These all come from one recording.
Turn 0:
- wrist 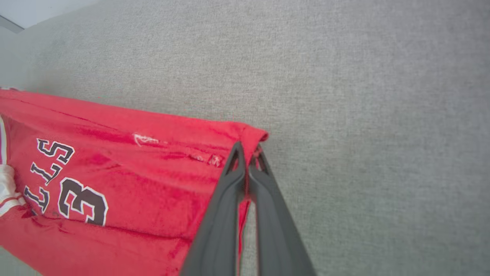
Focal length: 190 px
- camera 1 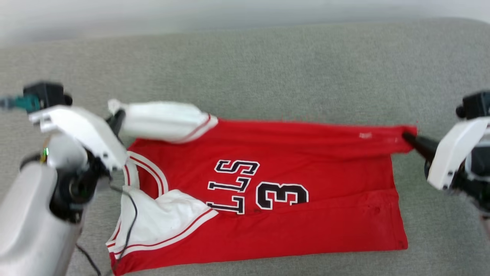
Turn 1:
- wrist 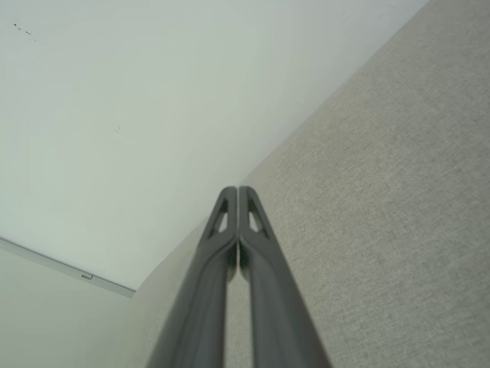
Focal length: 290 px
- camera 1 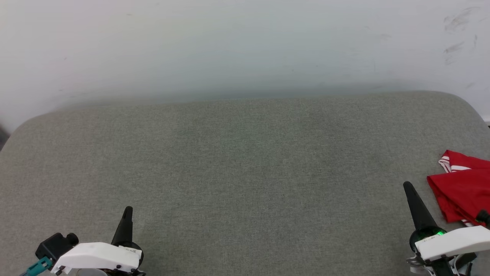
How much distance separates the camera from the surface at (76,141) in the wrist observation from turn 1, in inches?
approximately 27.9 inches
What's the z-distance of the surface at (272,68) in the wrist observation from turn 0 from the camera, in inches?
approximately 7.0 inches
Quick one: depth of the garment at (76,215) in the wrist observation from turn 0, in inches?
approximately 7.9 inches
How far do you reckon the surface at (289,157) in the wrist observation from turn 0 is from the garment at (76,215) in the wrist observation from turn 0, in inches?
approximately 9.4 inches
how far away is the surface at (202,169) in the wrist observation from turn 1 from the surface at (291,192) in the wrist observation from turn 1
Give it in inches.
approximately 16.6 inches
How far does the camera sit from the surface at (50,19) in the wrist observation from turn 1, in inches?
approximately 21.1 inches
